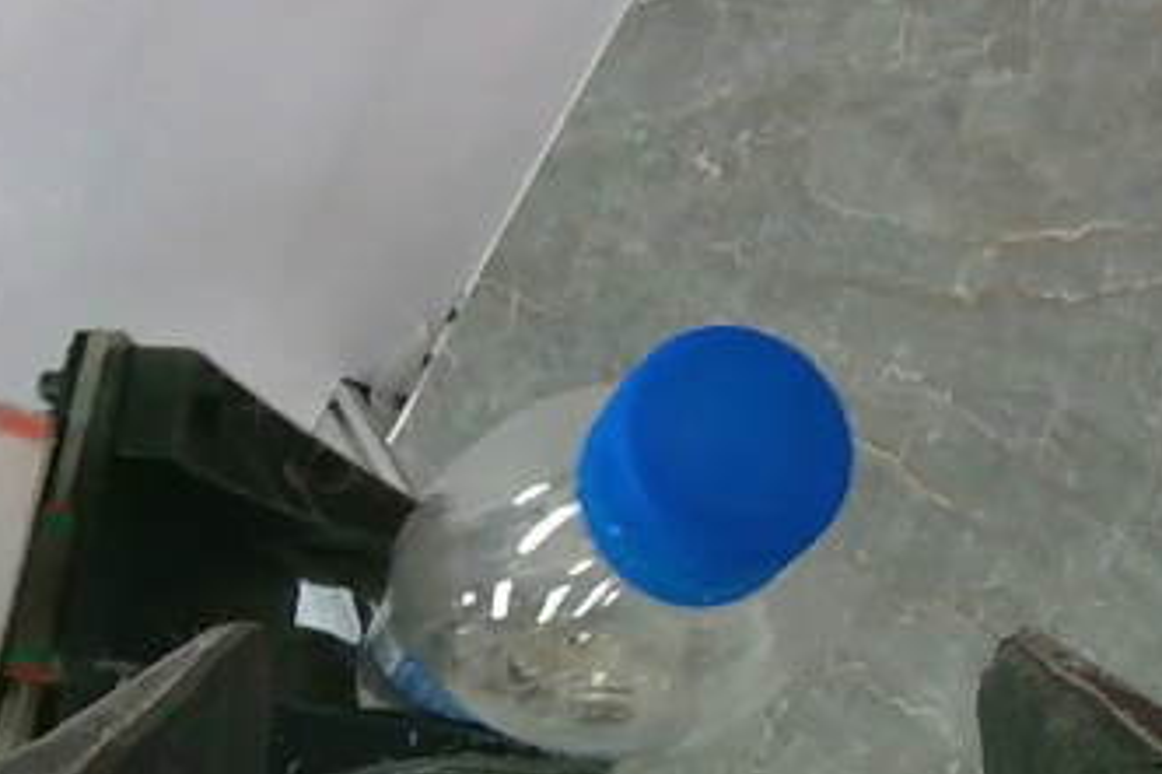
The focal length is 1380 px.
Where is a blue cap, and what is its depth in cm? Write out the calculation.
Position in the image: (712, 467)
Opposite edges: (625, 379), (801, 554)
Size in pixels = √((801 - 625)² + (554 - 379)²) = 248 px
Actual size ≈ 2.9 cm
Distance = focal length · actual size / size in pixels = 1380 · 2.9 / 248 = 16.1 cm
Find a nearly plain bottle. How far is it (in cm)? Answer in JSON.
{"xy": [551, 562], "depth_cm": 21.4}
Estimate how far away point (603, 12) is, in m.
0.74
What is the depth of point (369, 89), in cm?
73.1
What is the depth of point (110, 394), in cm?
24.0
